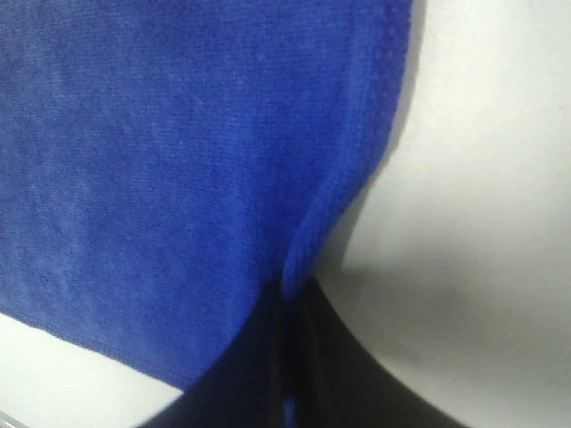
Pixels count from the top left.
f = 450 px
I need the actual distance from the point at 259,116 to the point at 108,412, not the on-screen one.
0.155 m.
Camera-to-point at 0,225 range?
0.178 m.
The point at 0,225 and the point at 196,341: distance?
0.098 m.
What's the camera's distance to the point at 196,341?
0.144 m.
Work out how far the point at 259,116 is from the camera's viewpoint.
0.109 m.
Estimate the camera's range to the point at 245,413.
0.063 m.
